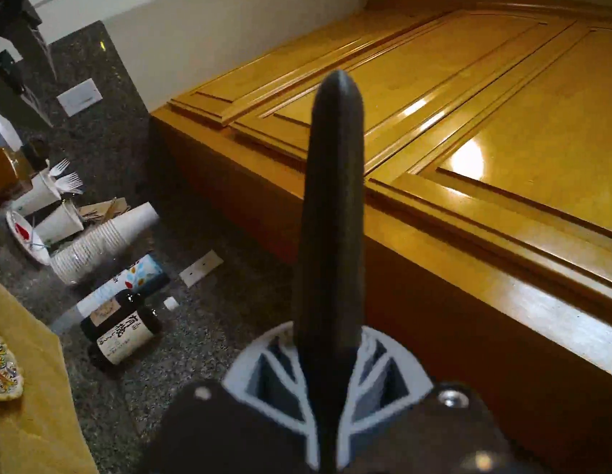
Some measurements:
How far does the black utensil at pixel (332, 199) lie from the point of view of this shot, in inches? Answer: around 4.1 inches
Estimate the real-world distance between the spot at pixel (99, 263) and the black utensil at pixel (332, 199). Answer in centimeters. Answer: around 95.0 centimeters
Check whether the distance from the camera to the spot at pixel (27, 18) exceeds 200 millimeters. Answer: yes
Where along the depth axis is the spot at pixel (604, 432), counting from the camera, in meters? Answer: around 0.285 meters
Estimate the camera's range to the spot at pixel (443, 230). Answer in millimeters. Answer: around 410 millimeters
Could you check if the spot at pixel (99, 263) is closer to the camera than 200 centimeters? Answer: yes
